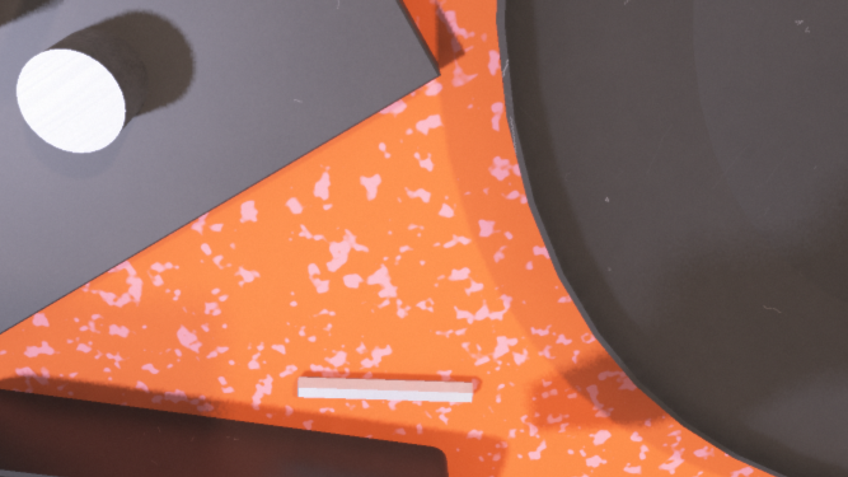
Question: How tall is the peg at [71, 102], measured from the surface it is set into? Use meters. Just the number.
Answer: 0.016

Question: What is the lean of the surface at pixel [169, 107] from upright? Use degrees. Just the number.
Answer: 90

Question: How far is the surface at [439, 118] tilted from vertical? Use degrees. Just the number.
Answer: 90

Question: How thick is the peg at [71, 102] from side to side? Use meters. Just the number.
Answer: 0.017

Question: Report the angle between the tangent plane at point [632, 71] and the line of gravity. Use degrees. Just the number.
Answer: 79

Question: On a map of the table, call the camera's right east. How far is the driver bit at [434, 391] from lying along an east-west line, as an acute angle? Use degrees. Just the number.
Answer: 4

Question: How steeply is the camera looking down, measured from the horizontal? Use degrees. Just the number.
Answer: 65

